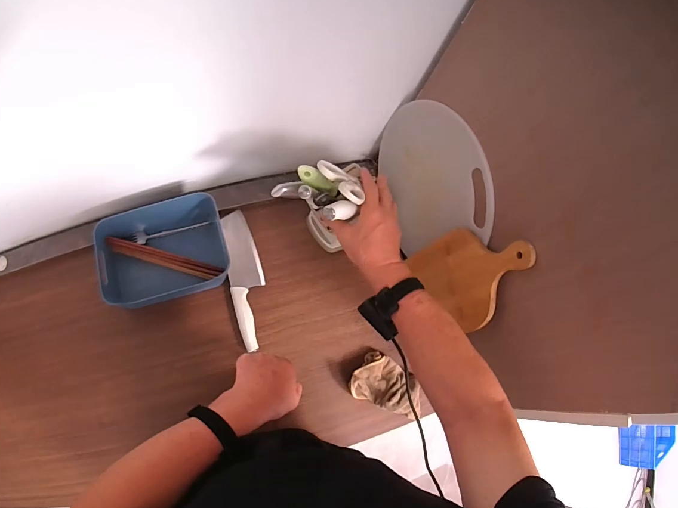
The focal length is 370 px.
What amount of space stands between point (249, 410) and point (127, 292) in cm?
38.3

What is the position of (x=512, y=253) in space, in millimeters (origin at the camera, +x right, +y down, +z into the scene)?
(253, -6, 494)

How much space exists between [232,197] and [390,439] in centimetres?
121.1

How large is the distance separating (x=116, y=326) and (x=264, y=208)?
393 millimetres

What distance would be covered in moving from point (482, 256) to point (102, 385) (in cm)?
72.2

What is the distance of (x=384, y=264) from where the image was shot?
50.7 cm

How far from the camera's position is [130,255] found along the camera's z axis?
2.057 ft

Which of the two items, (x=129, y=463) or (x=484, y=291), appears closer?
(x=129, y=463)

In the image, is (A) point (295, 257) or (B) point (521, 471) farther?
(A) point (295, 257)

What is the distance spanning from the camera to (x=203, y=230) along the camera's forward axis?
2.419 ft

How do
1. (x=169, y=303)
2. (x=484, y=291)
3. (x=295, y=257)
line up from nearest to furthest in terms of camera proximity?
1. (x=484, y=291)
2. (x=169, y=303)
3. (x=295, y=257)

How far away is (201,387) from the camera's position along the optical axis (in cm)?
61.2

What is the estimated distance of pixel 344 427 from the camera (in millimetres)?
653

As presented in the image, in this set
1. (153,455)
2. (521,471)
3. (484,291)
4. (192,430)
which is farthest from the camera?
(484,291)

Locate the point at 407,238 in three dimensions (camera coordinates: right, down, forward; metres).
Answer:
(0.146, -0.034, 0.769)

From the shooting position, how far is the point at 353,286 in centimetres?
75.5

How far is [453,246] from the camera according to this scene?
603 mm

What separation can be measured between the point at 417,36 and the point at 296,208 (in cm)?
43.7

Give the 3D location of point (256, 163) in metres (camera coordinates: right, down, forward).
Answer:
(-0.165, -0.190, 0.731)

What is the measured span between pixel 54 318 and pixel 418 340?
684 millimetres

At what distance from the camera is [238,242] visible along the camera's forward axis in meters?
0.72

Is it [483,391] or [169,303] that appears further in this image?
[169,303]

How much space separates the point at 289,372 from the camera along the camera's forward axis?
0.47 m
